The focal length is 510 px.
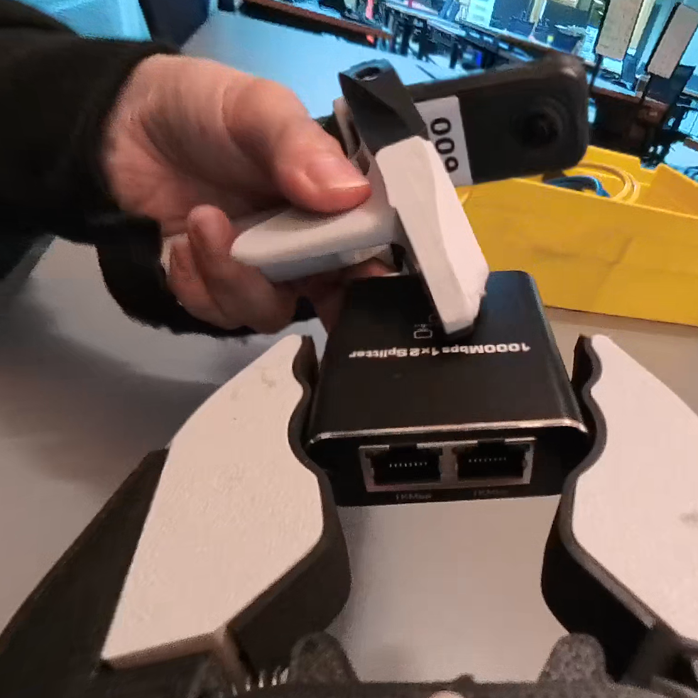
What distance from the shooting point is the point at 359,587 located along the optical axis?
0.639 ft

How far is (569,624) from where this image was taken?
0.225 ft

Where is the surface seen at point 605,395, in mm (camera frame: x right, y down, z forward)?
(53, 10, 94)

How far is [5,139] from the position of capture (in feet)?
0.71

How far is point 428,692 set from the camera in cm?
5.0

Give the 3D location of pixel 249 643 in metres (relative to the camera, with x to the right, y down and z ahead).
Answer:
(-0.011, 0.037, 0.066)

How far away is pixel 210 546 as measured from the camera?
76 mm

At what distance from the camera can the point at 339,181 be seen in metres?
0.14

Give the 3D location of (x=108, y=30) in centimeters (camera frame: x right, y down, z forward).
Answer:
(-196.1, -276.2, 510.9)

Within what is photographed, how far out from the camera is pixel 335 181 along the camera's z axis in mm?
136

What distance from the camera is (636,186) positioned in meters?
0.40

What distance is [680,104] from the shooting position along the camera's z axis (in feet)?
14.34
